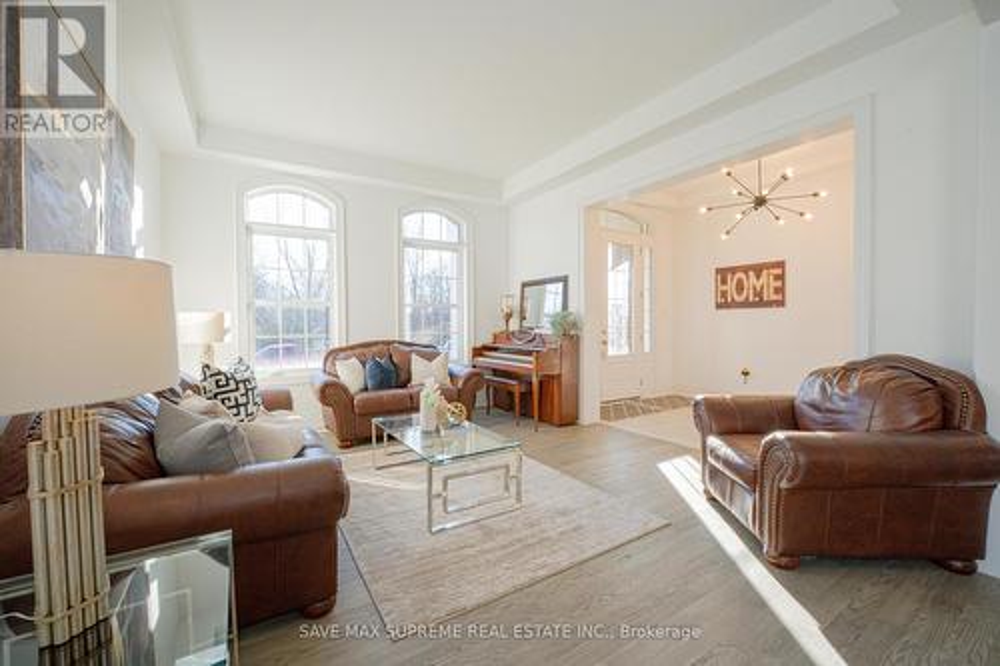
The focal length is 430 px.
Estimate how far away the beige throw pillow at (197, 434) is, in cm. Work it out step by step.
Edges: (153, 444), (248, 444)
True span: about 34.7 cm
Span in pixels = 248 - 153 = 95 px
Distance = focal length * true span / span in pixels = 430 * 34.7 / 95 = 157.1 cm
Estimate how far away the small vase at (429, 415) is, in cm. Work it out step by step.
Edges: (428, 402), (428, 433)
True span: about 21.8 cm
Span in pixels = 433 - 402 = 31 px
Distance = focal length * true span / span in pixels = 430 * 21.8 / 31 = 302.4 cm
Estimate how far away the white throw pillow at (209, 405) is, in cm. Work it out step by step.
Edges: (179, 399), (234, 417)
True span: about 27.9 cm
Span in pixels = sqrt((234 - 179)^2 + (417 - 399)^2) = 58 px
Distance = focal length * true span / span in pixels = 430 * 27.9 / 58 = 206.8 cm
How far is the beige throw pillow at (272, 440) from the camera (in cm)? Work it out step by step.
Edges: (241, 428), (304, 428)
True span: about 27.2 cm
Span in pixels = 304 - 241 = 63 px
Distance = focal length * true span / span in pixels = 430 * 27.2 / 63 = 185.7 cm
